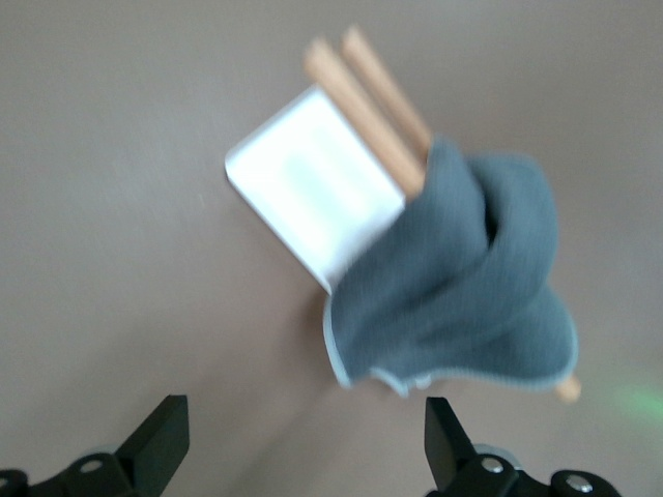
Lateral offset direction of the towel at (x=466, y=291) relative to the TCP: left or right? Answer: Right.
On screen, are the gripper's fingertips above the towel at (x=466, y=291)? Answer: No.
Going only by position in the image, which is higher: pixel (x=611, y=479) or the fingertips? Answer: The fingertips.
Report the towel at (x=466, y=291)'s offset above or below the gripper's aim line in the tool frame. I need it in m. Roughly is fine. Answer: 0.04 m up.
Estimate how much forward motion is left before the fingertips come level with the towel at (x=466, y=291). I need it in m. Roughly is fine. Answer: 0.04 m.
